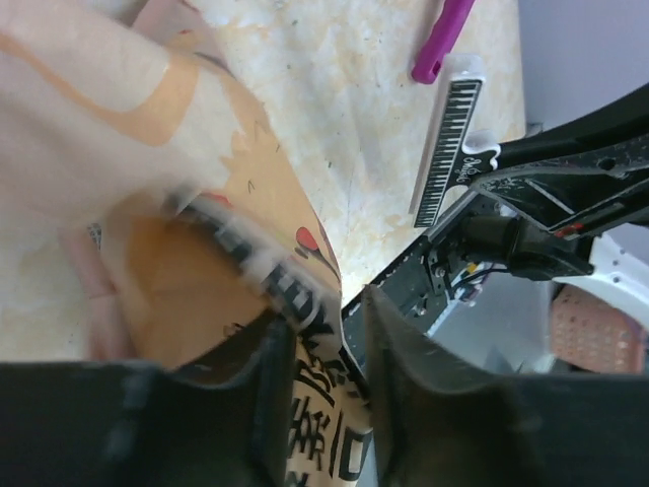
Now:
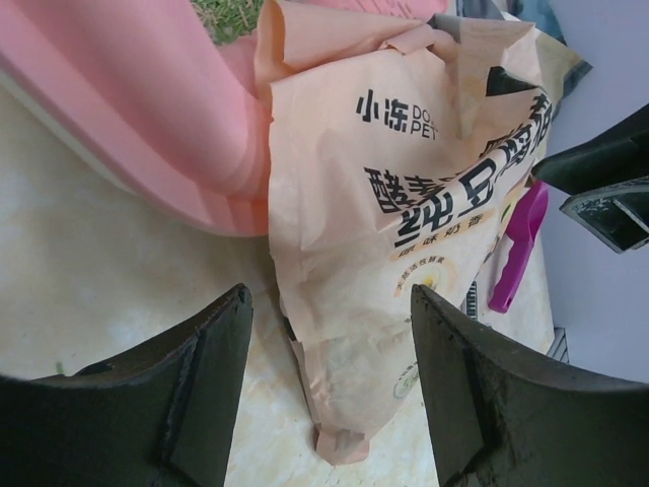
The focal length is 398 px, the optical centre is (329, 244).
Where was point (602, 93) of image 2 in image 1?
out of view
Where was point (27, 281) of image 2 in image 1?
out of view
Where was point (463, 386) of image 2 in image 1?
on the gripper
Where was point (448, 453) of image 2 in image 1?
on the gripper
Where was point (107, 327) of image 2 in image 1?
out of view
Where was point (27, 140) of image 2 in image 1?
out of view
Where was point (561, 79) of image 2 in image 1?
out of view
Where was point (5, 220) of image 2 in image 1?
out of view
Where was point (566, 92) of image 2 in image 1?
out of view
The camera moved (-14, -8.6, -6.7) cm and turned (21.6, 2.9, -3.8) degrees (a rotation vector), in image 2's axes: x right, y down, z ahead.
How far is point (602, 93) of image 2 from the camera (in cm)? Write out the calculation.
Same point in image 1: out of view, so can't triangulate
Depth ≈ 68.0 cm
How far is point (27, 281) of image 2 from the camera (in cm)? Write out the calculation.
Same point in image 1: out of view, so can't triangulate
Depth ≈ 16.3 cm
